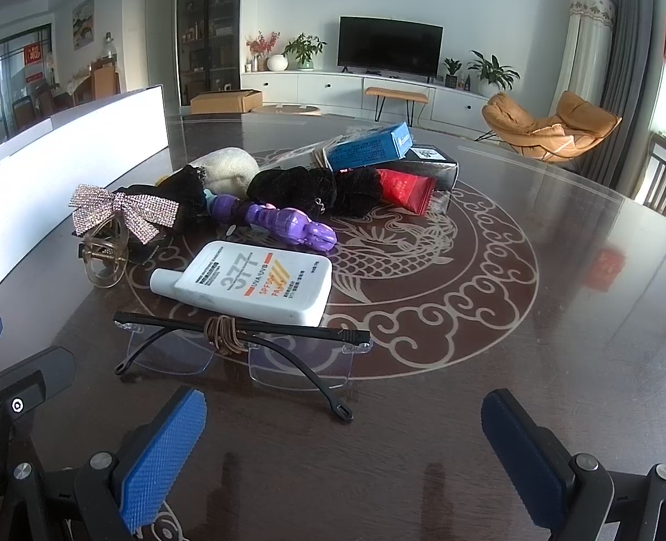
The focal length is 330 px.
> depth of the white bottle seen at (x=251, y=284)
About 18.3 centimetres
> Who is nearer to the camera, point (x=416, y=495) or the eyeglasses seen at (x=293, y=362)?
Point (x=416, y=495)
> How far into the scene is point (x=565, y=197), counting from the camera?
About 38.2 centimetres
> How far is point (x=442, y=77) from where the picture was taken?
About 240.5 centimetres
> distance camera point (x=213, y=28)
About 264.1 centimetres
